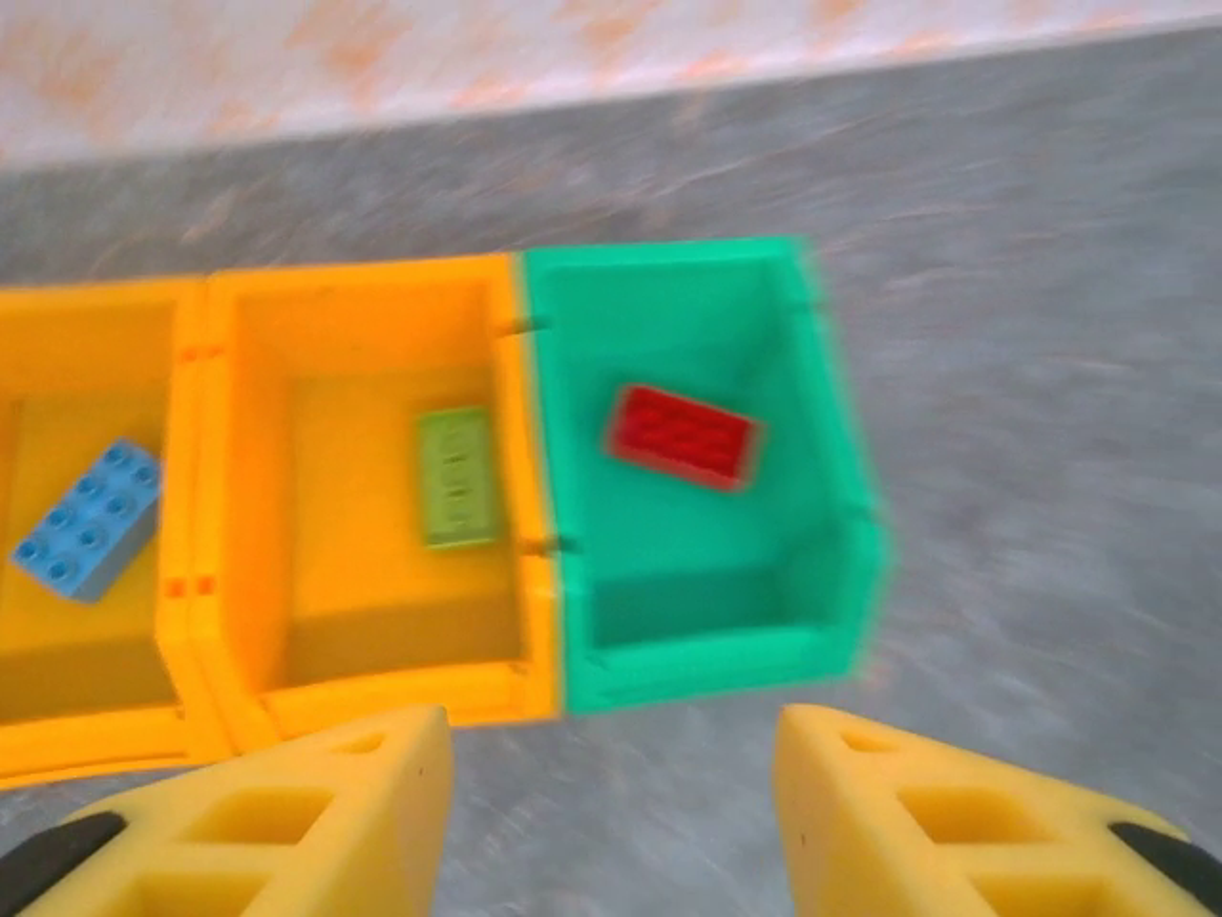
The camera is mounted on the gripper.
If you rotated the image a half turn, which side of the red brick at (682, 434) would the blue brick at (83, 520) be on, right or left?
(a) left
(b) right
(b) right
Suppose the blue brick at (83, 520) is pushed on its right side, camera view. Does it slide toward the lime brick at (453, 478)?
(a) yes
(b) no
(b) no
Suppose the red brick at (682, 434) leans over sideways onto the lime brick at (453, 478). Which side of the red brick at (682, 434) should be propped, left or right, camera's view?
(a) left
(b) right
(a) left
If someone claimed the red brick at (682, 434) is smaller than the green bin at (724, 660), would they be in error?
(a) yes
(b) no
(b) no
